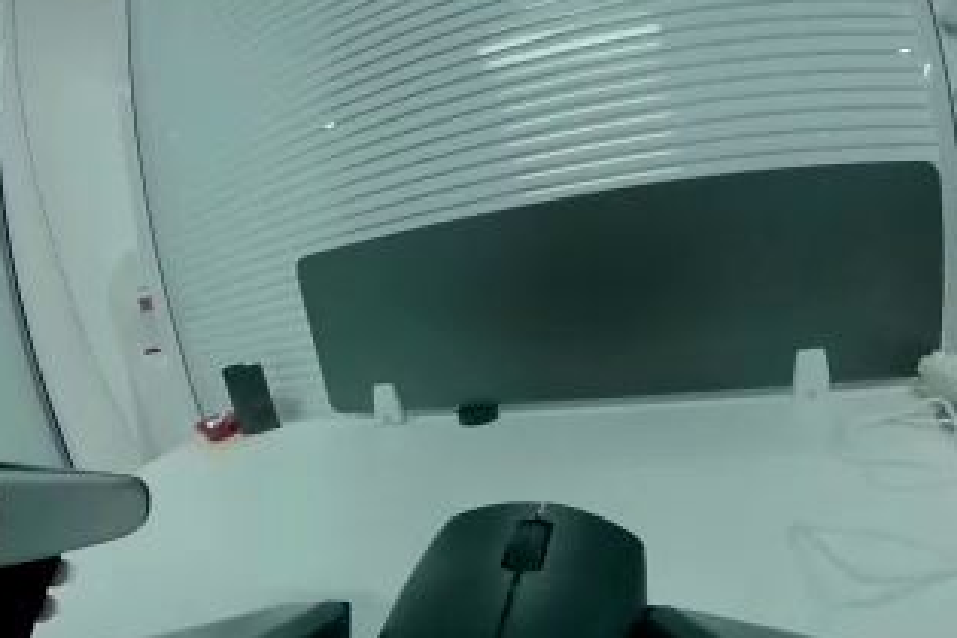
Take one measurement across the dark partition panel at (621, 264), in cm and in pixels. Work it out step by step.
True span ≈ 22.9 cm
Edge pixels: (614, 189), (633, 395)
Apparent span = √((633 − 614)² + (395 − 189)²) = 207 px
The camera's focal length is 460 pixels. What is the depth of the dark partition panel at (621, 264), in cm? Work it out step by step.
Depth = focal length × true span ÷ apparent span = 460 × 22.9 ÷ 207 = 50.9 cm
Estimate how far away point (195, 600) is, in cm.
29.5
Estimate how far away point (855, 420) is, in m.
0.382
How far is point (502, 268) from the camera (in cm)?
52.0
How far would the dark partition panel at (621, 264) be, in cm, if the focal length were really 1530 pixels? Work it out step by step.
Depth = focal length × true span ÷ apparent span = 1530 × 22.9 ÷ 207 = 169.3 cm
